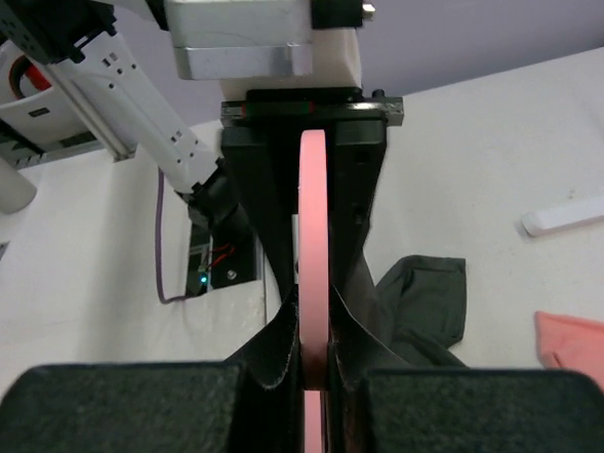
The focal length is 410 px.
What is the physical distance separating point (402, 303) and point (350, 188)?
0.38m

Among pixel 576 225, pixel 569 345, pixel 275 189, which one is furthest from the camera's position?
pixel 576 225

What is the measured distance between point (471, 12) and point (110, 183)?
74.4 centimetres

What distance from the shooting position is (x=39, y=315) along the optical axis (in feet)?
2.18

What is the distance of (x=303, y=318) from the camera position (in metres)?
0.10

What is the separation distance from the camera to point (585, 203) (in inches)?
20.67

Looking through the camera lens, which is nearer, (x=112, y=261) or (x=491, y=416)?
(x=491, y=416)

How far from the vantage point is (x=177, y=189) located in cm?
53.4

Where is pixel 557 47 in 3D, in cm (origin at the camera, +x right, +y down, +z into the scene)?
(49.2, -34.5, 75.3)

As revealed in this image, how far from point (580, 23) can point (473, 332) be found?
63.5cm

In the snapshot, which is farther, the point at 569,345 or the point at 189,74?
the point at 569,345

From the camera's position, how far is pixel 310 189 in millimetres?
108

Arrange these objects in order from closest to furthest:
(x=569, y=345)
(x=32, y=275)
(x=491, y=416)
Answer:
(x=491, y=416) < (x=569, y=345) < (x=32, y=275)

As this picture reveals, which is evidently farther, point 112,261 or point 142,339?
point 112,261

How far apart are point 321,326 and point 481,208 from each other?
0.55m

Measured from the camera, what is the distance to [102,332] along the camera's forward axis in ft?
2.02

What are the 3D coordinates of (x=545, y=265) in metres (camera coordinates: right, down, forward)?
(0.318, 0.052, 0.510)

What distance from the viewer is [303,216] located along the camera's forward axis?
104 millimetres

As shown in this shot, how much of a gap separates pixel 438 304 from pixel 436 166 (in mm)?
249

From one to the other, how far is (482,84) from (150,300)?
68.9cm

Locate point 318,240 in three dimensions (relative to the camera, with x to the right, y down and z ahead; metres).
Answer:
(0.004, 0.004, 0.102)

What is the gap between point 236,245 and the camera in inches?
24.95

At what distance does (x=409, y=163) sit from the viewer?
667mm
